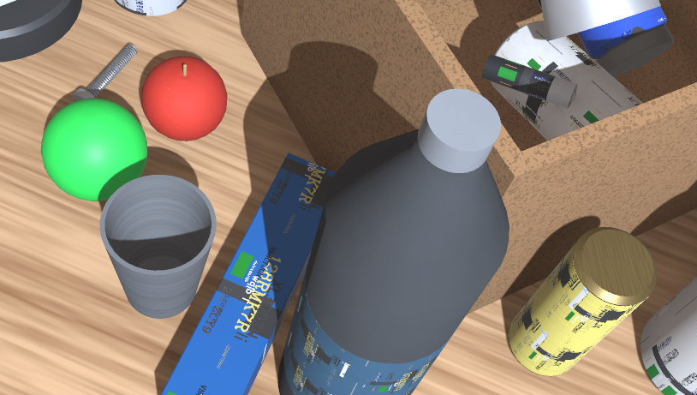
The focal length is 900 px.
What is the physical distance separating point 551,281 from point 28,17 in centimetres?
43.5

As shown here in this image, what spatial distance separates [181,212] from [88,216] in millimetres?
95

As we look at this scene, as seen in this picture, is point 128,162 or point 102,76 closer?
point 128,162

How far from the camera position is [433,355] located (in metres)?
0.476

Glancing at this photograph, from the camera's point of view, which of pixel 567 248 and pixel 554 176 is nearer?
pixel 554 176

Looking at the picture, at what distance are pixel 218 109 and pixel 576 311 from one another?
295 mm

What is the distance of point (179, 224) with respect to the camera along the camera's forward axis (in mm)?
604

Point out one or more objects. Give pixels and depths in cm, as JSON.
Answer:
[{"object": "can", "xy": [582, 301], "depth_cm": 54.3}, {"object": "cup", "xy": [158, 241], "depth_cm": 62.2}, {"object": "bolt", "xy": [106, 74], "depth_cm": 69.6}, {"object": "ball", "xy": [93, 148], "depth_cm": 59.9}]

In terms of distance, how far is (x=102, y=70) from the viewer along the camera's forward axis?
0.714 meters

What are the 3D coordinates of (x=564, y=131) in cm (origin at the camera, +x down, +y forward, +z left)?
(-4.7, 63.9, -15.4)

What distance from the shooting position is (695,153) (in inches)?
23.29

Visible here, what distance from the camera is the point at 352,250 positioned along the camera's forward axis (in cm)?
39.6

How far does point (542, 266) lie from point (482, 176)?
0.290 meters

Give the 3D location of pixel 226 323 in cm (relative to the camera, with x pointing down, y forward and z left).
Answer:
(8.2, 58.1, 7.9)

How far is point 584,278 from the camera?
534 mm

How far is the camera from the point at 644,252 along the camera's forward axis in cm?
54.8

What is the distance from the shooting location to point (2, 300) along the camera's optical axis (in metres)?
0.606

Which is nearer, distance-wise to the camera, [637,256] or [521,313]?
[637,256]
